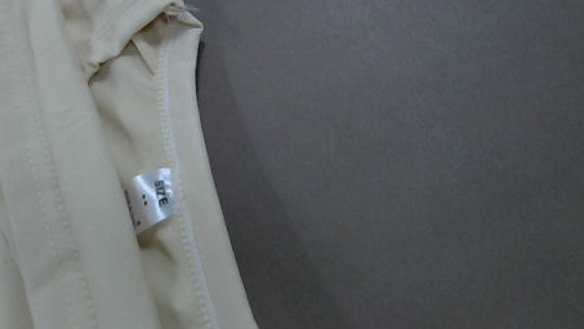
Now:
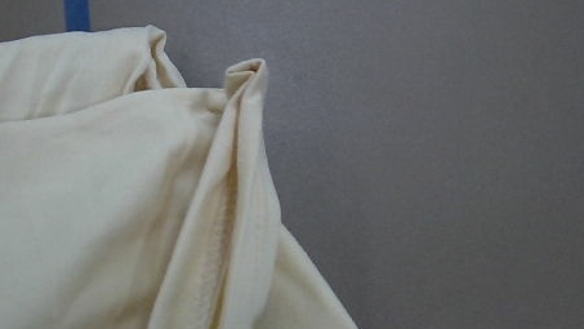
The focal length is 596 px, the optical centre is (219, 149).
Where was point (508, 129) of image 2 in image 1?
out of view
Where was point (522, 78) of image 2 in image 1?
out of view
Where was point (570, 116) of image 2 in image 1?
out of view
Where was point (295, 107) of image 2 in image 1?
out of view
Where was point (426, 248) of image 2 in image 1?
out of view
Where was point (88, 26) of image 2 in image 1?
out of view
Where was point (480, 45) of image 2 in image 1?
out of view
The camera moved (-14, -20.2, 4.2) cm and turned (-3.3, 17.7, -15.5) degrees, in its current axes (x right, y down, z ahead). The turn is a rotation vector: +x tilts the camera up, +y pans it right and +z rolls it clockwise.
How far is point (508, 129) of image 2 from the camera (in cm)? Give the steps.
Same point in image 1: out of view, so can't triangulate
Depth by eye ≈ 26.5 cm
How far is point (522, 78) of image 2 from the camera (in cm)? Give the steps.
Same point in image 1: out of view, so can't triangulate
Depth by eye ≈ 27.7 cm
